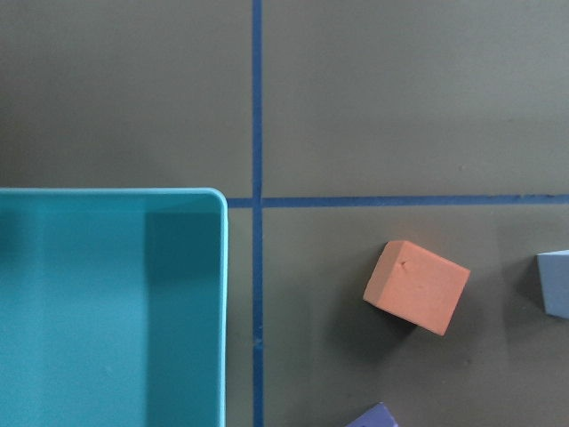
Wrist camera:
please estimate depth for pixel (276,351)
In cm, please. about 40.3 cm
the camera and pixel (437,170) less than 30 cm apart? no
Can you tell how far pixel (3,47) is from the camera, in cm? about 40.8 cm
